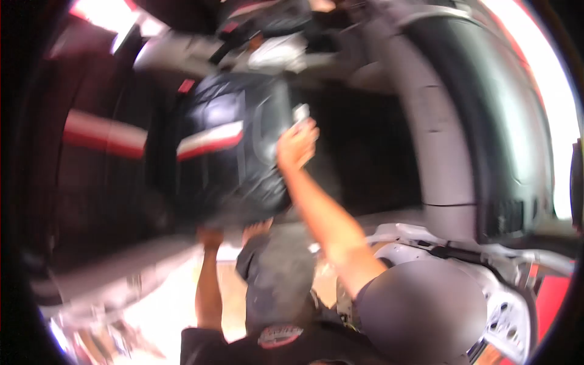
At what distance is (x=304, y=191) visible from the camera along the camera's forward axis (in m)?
0.385

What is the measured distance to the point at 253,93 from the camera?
49.1 centimetres

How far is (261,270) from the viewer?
25.8 centimetres

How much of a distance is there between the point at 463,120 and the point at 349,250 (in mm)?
323

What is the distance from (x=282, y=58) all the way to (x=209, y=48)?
0.907ft

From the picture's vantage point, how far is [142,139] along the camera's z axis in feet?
1.296

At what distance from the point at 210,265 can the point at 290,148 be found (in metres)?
0.429

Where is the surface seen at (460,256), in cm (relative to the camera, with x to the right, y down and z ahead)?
(44.6, 19.1, 33.7)

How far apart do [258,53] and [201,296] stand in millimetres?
776

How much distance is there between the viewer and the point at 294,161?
482 mm

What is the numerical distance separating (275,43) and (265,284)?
70.4cm

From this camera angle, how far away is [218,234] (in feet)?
1.819

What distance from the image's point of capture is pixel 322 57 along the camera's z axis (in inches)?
20.49

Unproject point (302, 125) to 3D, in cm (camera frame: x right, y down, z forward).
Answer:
(1.5, -16.3, 48.8)

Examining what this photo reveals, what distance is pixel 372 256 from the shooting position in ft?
0.861

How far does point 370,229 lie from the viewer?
0.745m

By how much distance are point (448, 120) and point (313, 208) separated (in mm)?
327

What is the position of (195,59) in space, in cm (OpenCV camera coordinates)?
(-35.2, -44.0, 46.8)
